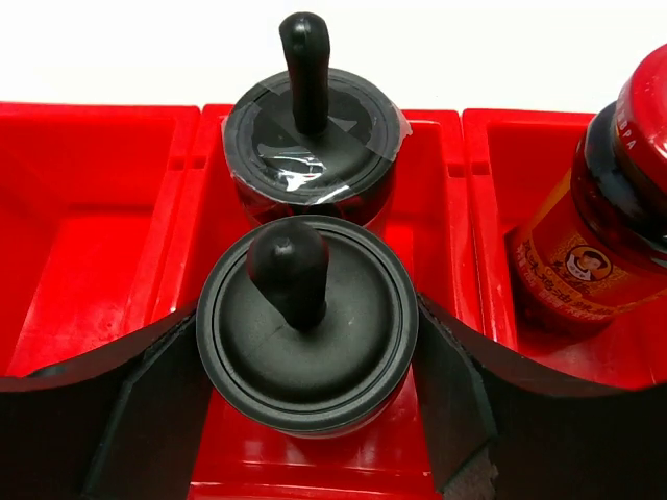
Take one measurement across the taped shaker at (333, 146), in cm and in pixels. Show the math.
Real size ~ 6.2 cm
Opposite edges: (244, 94), (393, 181)
Size in pixels = sqrt((393 - 244)**2 + (181 - 94)**2) = 173 px
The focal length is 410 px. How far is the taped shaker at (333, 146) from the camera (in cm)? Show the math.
Distance = focal length * real size / size in pixels = 410 * 6.2 / 173 = 14.7 cm
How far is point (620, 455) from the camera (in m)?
0.045
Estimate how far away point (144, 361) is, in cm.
8.9
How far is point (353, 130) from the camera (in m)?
0.138
